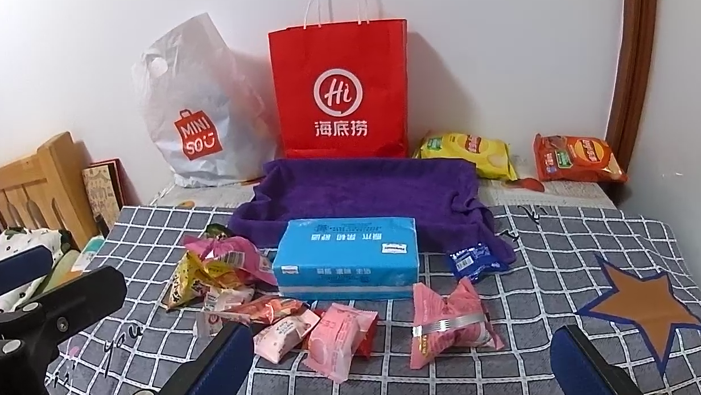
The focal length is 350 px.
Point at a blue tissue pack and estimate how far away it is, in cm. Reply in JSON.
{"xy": [324, 257], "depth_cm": 35.9}
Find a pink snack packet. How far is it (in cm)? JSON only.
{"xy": [333, 342], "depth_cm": 29.1}
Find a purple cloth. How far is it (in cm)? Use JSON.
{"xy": [434, 193], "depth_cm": 56.5}
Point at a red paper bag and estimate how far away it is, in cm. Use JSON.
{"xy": [339, 77], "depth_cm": 53.9}
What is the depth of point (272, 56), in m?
0.514
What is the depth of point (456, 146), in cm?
63.5
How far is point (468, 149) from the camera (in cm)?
63.2
